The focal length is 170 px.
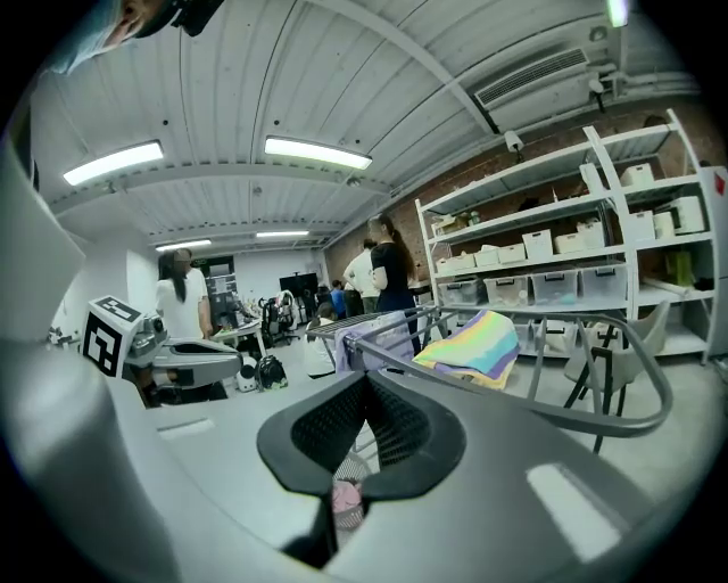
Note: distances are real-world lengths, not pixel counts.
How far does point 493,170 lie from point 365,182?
201.2cm

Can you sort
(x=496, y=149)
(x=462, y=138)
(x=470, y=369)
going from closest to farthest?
(x=470, y=369)
(x=496, y=149)
(x=462, y=138)

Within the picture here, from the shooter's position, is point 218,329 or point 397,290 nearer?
point 397,290

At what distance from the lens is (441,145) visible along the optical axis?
6.539ft

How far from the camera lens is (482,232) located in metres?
1.76

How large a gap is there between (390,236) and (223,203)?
3056 millimetres

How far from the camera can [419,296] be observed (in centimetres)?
247.3

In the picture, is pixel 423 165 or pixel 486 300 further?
pixel 423 165

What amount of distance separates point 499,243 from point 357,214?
127.81 inches

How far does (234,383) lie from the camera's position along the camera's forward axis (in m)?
1.70

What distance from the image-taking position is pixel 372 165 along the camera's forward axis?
241.2 centimetres

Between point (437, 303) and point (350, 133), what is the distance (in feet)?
7.71

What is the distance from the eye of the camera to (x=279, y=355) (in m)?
2.88

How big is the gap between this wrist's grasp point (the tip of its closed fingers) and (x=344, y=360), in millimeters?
441

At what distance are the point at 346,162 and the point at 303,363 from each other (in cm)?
282.5

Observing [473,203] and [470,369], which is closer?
[470,369]

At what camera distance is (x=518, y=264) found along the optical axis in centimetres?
122.4

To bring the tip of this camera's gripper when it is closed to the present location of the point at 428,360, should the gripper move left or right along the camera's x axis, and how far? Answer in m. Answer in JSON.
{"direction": "right", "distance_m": 0.131}

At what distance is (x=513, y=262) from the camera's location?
49.20 inches

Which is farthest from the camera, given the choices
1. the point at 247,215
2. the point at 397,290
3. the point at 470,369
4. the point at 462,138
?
the point at 247,215

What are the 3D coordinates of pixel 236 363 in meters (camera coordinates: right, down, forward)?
(-0.150, 0.089, 0.160)

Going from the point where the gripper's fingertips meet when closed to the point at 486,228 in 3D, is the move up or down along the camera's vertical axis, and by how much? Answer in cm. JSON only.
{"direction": "up", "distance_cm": 64.5}

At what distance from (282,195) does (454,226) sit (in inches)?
112.40

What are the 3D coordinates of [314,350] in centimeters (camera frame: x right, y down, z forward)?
(-50.8, 62.3, 158.3)

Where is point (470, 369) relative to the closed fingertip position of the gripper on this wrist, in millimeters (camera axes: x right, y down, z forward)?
(192, 96, 156)

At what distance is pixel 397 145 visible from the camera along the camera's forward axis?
1.99m

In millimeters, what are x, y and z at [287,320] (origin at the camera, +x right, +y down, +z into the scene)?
(-1818, 784, 3694)
